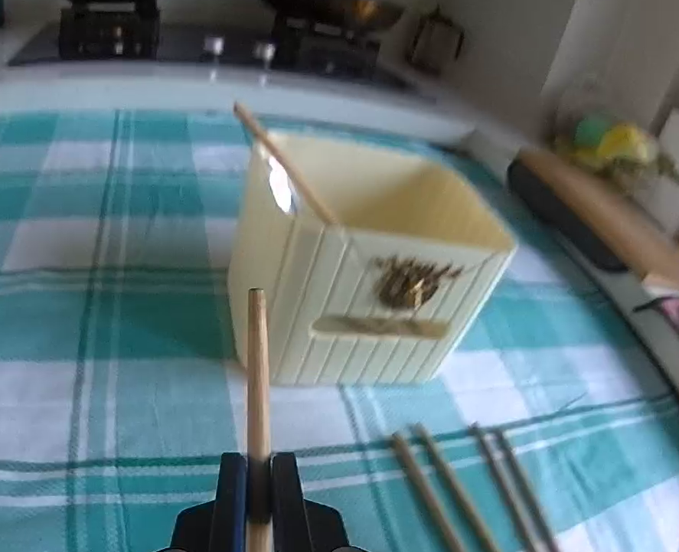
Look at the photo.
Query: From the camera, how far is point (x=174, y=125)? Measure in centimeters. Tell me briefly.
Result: The camera is separated from point (x=174, y=125) by 58.6 centimeters.
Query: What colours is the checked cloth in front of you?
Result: The cloth is teal green and white.
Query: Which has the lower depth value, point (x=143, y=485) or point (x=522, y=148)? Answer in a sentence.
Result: Looking at point (x=143, y=485) and point (x=522, y=148), what sits nearer the lens is point (x=143, y=485).
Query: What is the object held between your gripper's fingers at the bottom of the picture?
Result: It is a thin wooden stick that looks like a chopstick.
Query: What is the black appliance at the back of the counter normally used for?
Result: Cooking food
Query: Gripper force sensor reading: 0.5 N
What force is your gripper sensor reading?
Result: 0.5 N
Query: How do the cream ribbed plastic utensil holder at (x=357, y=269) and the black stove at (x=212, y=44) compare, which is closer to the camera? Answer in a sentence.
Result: Comparing how far the cream ribbed plastic utensil holder at (x=357, y=269) and the black stove at (x=212, y=44) are from the camera, the nearer is the cream ribbed plastic utensil holder.
